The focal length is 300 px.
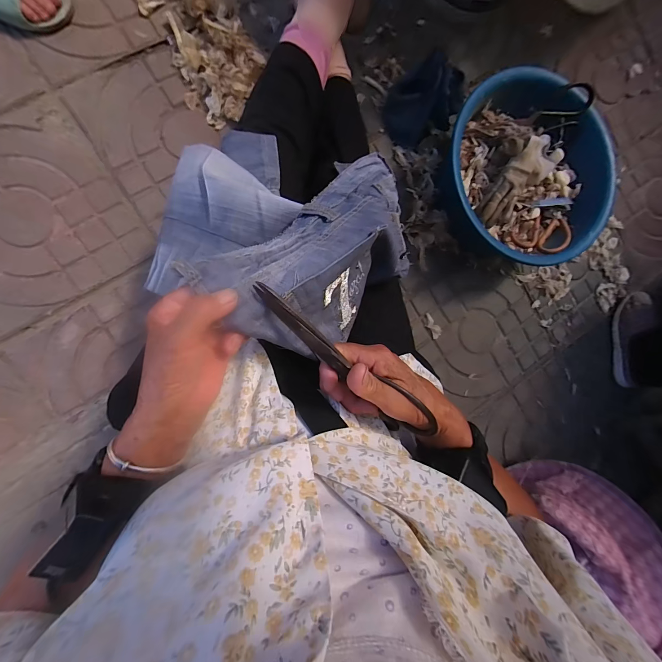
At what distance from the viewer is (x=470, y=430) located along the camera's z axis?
11.38 inches

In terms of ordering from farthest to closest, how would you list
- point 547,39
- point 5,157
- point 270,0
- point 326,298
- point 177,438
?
point 547,39 → point 270,0 → point 5,157 → point 326,298 → point 177,438

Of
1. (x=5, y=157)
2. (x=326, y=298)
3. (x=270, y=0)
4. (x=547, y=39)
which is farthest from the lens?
(x=547, y=39)

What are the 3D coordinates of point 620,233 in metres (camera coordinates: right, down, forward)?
(0.662, -0.223, 0.694)

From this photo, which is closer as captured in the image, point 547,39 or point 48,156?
point 48,156

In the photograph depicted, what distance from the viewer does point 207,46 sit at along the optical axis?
530 millimetres

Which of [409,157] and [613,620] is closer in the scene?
[613,620]

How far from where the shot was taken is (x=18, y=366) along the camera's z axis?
1.669 feet

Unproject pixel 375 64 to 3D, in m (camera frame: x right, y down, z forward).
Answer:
(0.088, -0.523, 0.596)

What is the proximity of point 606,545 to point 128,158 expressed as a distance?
0.98 metres

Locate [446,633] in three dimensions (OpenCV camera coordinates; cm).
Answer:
(5.4, 14.1, 14.2)

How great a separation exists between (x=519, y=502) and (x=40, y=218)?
789mm

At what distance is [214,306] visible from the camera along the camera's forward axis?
220mm

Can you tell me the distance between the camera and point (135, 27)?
525 mm

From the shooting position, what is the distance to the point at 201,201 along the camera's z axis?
336mm

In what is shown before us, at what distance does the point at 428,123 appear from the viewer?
1.876ft

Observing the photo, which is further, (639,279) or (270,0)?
(639,279)

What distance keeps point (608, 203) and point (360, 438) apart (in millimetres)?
631

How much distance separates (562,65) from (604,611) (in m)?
0.97

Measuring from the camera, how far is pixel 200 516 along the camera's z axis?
172mm

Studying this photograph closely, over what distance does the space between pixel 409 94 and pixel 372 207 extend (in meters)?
0.41

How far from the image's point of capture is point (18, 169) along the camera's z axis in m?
0.50

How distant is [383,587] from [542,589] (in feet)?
0.31
